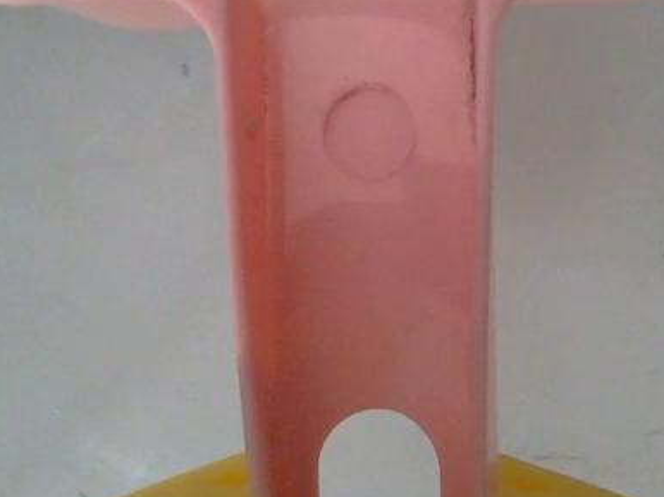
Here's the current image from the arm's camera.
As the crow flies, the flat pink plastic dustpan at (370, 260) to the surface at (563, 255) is 150 millimetres.
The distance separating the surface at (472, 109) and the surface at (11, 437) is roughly 235 millimetres.
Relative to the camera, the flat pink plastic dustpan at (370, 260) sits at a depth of 72 millimetres.
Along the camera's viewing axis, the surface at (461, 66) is 67 millimetres out.
